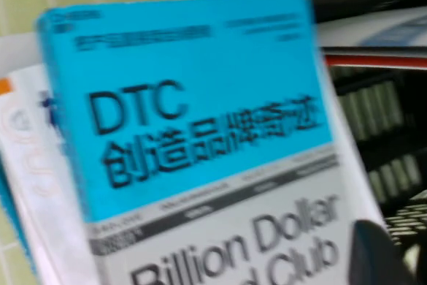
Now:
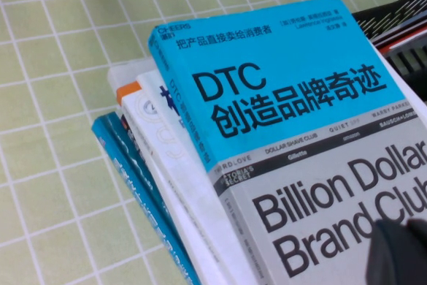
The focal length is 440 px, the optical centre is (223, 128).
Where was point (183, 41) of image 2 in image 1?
[86, 39]
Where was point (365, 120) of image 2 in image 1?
[284, 166]
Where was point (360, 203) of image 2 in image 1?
[252, 269]
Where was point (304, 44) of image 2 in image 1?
[242, 59]
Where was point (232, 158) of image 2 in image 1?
[116, 217]
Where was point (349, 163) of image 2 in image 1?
[253, 220]
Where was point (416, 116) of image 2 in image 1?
[337, 164]
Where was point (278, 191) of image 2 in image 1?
[163, 258]
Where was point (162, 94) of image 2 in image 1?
[42, 104]
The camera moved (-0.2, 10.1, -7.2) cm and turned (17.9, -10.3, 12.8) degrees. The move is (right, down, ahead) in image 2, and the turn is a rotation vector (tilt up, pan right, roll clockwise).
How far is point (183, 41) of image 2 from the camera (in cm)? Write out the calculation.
Same point in image 1: (86, 39)
Lens distortion: small
Corrected for the turn = (86, 39) rotated by (-17.9, 10.3, -12.8) degrees = (169, 200)
Shift in y = 200 − 41 = 159 px
Pixels from centre = 200 − 128 = 72 px
Depth = (focal length × move down − pixels from centre × move ahead) ÷ shift = (440 × 10.1 − 72 × (-7.2)) ÷ 159 = (4444 − (-518.4)) ÷ 159 = 4962.4 ÷ 159 = 31.2 cm
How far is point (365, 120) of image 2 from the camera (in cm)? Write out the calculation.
Same point in image 1: (284, 166)
Lens distortion: small
Corrected for the turn = (284, 166) rotated by (-17.9, 10.3, -12.8) degrees = (400, 291)
Shift in y = 291 − 120 = 171 px
Pixels from centre = 291 − 128 = 163 px
Depth = (focal length × move down − pixels from centre × move ahead) ÷ shift = (440 × 10.1 − 163 × (-7.2)) ÷ 171 = (4444 − (-1173.6)) ÷ 171 = 5617.6 ÷ 171 = 32.9 cm
